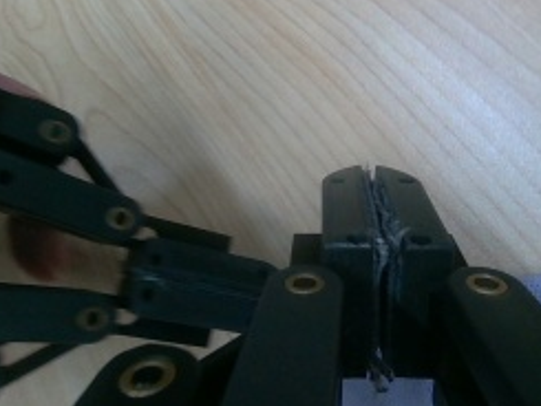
Prompt: From where the camera sits, does the surface at x=374, y=248 lie nearer than the surface at x=204, y=120? Answer yes or no.
Response: yes

Prompt: Let me know whether the surface at x=221, y=162 is farther from the camera than 27cm. Answer yes or no.
Response: no

Prompt: Measure how far the surface at x=193, y=104 and the surface at x=23, y=76 are from each other. Give it in centimetres. Answer in a sentence.
Response: The straight-line distance between the surface at x=193, y=104 and the surface at x=23, y=76 is 7.8cm.

